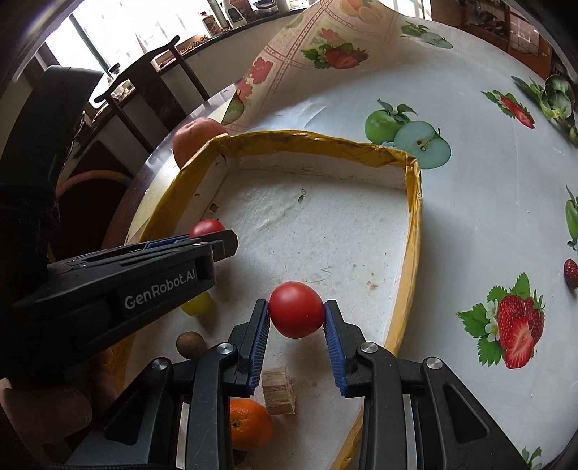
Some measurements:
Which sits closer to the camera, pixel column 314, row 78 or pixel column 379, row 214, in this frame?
pixel column 379, row 214

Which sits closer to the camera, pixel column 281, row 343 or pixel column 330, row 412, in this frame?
pixel column 330, row 412

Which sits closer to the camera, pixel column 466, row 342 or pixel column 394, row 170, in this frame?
pixel column 466, row 342

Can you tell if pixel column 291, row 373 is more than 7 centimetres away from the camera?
yes

